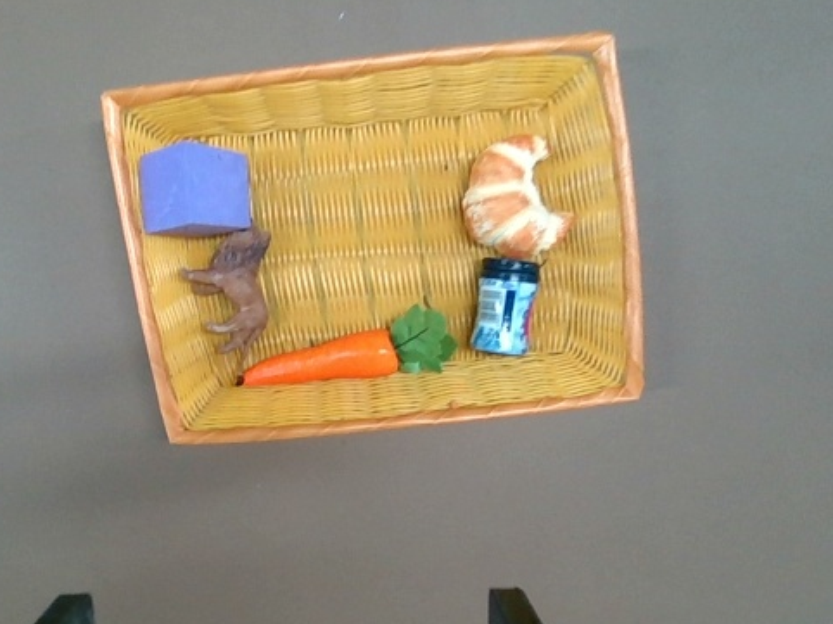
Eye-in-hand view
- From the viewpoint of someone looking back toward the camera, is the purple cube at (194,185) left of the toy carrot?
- no
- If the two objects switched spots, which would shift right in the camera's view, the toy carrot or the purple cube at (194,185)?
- the purple cube
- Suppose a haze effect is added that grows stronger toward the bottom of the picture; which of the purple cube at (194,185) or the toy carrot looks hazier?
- the toy carrot
